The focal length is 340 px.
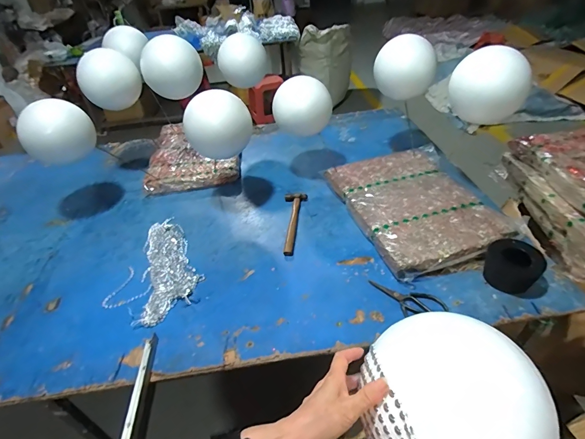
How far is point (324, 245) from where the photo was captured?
3.184 ft

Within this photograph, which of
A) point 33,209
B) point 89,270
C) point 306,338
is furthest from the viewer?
point 33,209

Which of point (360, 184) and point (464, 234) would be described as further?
point (360, 184)

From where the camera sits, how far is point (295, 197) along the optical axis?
44.89 inches

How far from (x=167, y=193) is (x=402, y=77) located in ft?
3.05

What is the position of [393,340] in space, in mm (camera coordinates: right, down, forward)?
(123, 147, 406)

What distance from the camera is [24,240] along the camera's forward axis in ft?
3.69

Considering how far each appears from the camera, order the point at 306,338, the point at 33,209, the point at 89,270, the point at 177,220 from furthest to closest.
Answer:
the point at 33,209
the point at 177,220
the point at 89,270
the point at 306,338

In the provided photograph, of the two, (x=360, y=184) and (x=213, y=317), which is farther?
(x=360, y=184)

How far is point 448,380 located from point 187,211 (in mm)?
1004

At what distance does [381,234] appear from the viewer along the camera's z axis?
0.91 meters

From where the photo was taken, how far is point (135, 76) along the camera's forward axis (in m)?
1.20

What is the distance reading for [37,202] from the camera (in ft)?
4.36

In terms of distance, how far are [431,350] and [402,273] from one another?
0.46 meters

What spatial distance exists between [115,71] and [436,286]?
130.6 centimetres

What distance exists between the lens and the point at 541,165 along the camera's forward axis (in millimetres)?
1026

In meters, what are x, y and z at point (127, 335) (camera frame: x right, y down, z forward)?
(-0.395, 0.276, 0.801)

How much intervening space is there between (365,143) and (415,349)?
1.19 meters

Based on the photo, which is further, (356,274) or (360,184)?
(360,184)

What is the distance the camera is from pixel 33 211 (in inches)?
51.41

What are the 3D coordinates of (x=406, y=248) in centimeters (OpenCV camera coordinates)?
(29.2, 7.4, 85.8)

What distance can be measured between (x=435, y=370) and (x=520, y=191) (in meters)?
0.99

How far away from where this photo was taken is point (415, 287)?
2.724 feet
